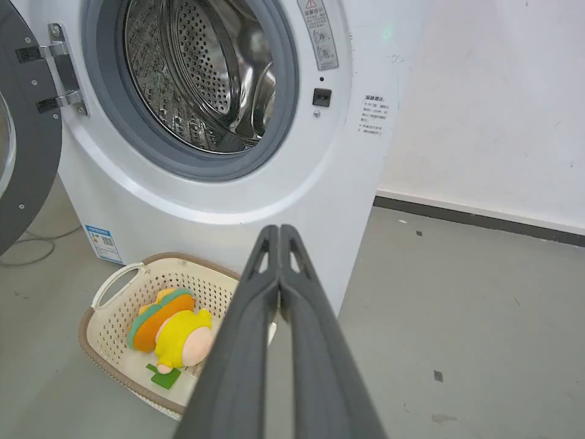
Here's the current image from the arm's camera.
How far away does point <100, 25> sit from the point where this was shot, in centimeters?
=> 40.8 cm from the camera.
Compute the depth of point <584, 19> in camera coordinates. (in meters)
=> That's 0.651 m.
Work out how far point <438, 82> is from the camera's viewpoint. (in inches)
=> It's 31.0 in away.
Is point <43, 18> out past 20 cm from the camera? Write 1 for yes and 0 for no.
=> 1
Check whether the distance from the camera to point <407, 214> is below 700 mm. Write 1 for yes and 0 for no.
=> 0
